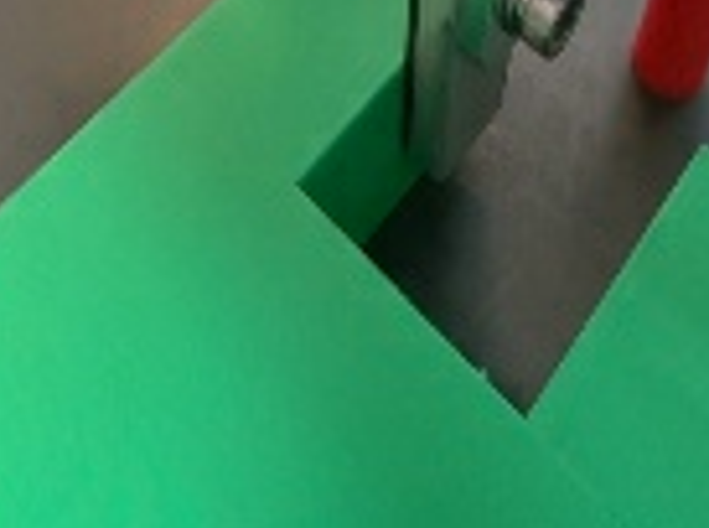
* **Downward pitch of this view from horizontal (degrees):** 59 degrees
